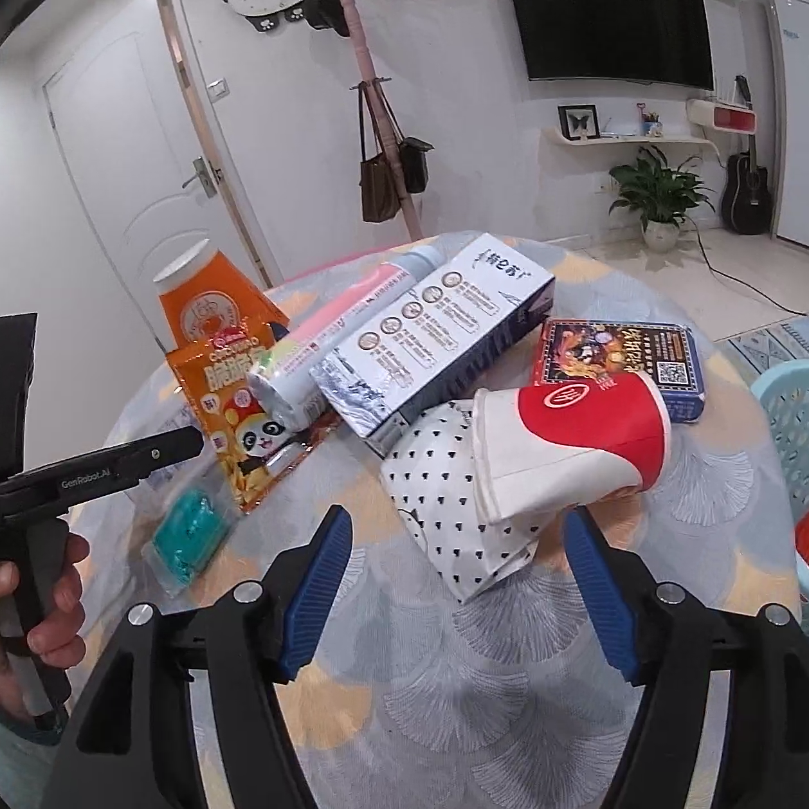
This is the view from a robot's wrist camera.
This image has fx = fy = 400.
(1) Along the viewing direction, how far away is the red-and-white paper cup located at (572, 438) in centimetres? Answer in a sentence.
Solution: The distance between the lens and the red-and-white paper cup located at (572, 438) is 13.9 cm.
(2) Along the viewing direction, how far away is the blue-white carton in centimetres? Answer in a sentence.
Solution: The distance between the lens and the blue-white carton is 20.1 cm.
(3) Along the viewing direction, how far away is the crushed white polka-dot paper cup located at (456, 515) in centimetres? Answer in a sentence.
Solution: The distance between the lens and the crushed white polka-dot paper cup located at (456, 515) is 16.4 cm.
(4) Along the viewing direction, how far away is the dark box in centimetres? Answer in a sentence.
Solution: The distance between the lens and the dark box is 19.7 cm.
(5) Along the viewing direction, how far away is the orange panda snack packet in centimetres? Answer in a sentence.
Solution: The distance between the lens and the orange panda snack packet is 22.6 cm.
